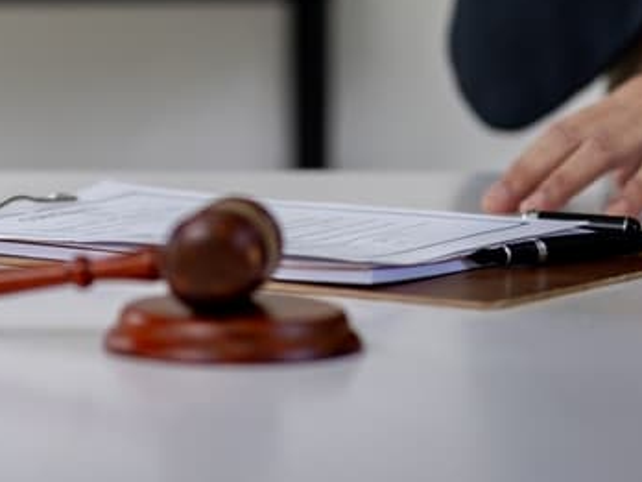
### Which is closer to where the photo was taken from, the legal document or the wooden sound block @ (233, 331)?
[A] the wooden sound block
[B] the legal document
[A] the wooden sound block

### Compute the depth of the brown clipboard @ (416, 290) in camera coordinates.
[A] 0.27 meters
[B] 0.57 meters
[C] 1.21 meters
[C] 1.21 meters

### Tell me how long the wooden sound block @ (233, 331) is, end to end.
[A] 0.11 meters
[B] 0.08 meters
[B] 0.08 meters

